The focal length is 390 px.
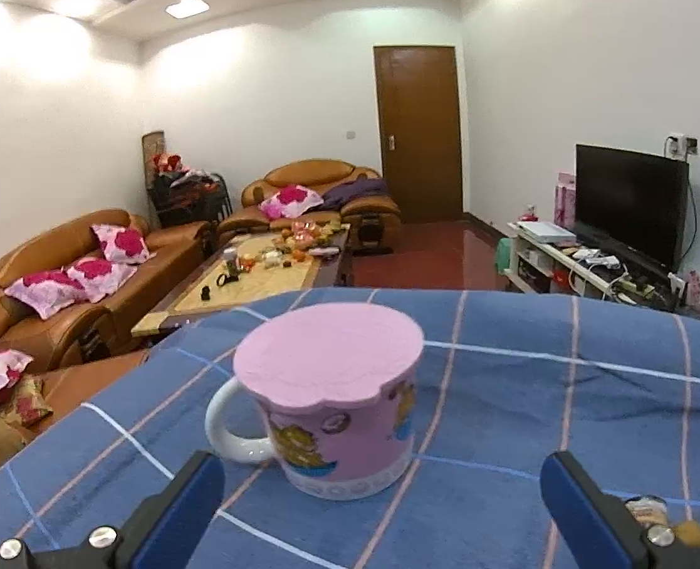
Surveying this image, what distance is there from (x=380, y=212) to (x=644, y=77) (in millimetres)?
2262

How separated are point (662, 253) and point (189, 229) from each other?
329.3cm

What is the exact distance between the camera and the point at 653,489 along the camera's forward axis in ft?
0.487

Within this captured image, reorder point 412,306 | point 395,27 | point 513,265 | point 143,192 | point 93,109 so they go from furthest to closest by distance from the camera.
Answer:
point 143,192, point 395,27, point 93,109, point 513,265, point 412,306

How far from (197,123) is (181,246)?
6.048 ft

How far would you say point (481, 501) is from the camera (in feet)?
0.574

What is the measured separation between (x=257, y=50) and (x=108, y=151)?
186.5 centimetres

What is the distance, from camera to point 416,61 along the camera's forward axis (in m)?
3.661

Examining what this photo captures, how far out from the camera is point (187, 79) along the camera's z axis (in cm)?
363.9

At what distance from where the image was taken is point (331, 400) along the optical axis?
0.513ft

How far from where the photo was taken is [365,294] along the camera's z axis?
1.161 feet

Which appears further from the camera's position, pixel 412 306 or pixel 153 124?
pixel 153 124

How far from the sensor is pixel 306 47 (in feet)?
11.791

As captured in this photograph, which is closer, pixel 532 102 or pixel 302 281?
pixel 302 281

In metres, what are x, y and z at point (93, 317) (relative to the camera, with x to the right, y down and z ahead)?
(-1.290, 0.109, 1.616)

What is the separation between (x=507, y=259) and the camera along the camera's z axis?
2.364 metres

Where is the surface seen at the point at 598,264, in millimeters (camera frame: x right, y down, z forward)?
(1061, -124, 1413)

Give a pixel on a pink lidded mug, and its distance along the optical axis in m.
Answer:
[335,405], 0.156 m
